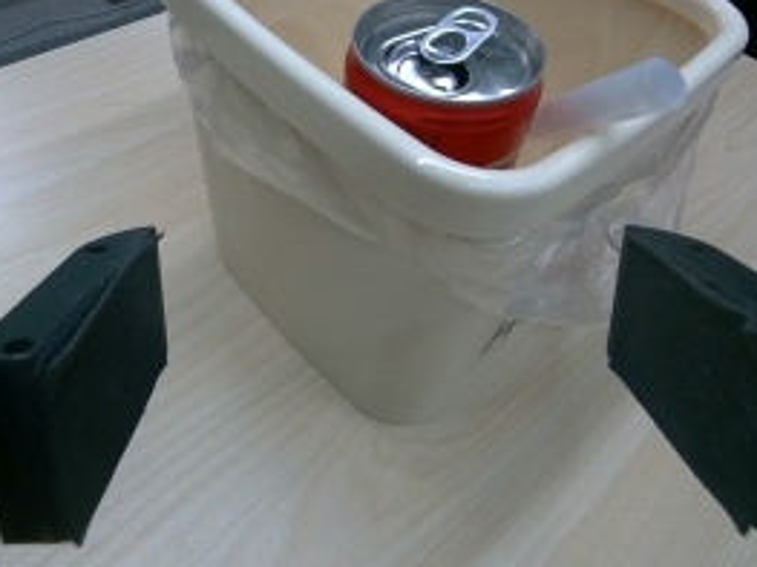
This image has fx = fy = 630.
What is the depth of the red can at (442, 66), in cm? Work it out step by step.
Actual size ≈ 5.5 cm
Edge pixels: (357, 23), (534, 112)
Apparent size = √((534 - 357)² + (112 - 23)²) = 198 px
Distance from the camera = focal length · actual size / apparent size = 630 · 5.5 / 198 = 17.5 cm
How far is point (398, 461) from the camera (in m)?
0.248
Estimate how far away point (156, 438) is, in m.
0.246
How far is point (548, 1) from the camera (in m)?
0.265
